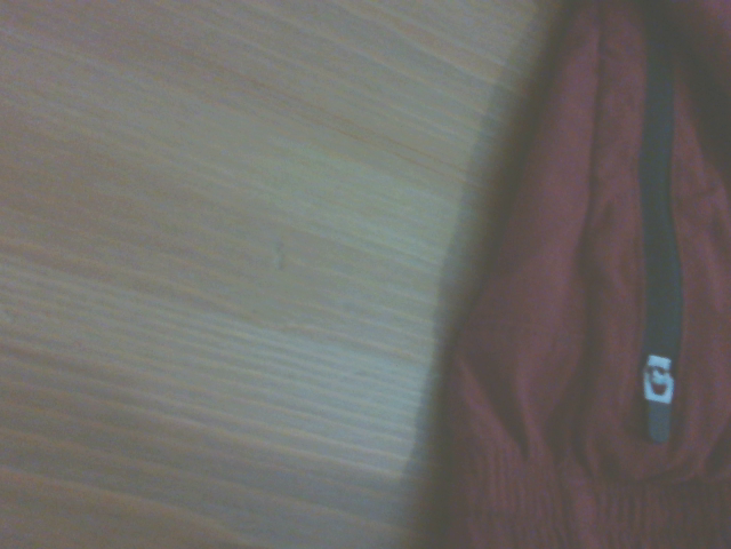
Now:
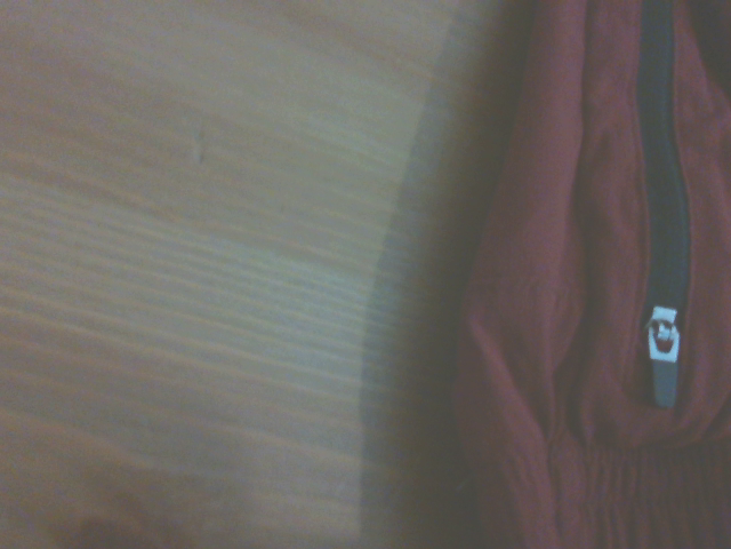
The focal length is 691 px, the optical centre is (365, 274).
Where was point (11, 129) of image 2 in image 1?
[128, 250]
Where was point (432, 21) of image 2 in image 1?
[467, 133]
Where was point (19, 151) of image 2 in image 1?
[135, 269]
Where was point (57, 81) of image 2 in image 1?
[164, 206]
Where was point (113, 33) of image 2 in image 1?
[208, 161]
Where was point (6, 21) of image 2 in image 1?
[120, 154]
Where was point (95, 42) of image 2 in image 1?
[193, 170]
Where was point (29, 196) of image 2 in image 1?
[143, 308]
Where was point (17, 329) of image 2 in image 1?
[137, 427]
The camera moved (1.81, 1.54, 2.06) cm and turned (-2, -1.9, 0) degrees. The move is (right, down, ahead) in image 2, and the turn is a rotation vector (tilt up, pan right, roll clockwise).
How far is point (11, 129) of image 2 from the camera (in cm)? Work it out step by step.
Match in image 1: (128, 250)
Lens distortion: small
With the camera's turn undone = (128, 250) rotated by (2, 1.9, 0) degrees = (153, 226)
Shift in x = 153 − 11 = 142 px
Pixels from centre = 153 − 365 = -212 px
Depth = (focal length × move right − pixels from centre × move ahead) ÷ shift = (691 × 1.81 − (-212) × 2.06) ÷ 142 = (1250.71 − (-436.72)) ÷ 142 = 1687.43 ÷ 142 = 11.9 cm
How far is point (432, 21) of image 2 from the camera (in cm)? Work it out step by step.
Match in image 1: (467, 133)
Lens distortion: small
With the camera's turn undone = (467, 133) rotated by (2, 1.9, 0) degrees = (491, 107)
Shift in y = 107 − 21 = 86 px
Pixels from centre = 107 − 274 = -167 px
Depth = (focal length × move down − pixels from centre × move ahead) ÷ shift = (691 × 1.54 − (-167) × 2.06) ÷ 86 = (1064.14 − (-344.02)) ÷ 86 = 1408.16 ÷ 86 = 16.4 cm
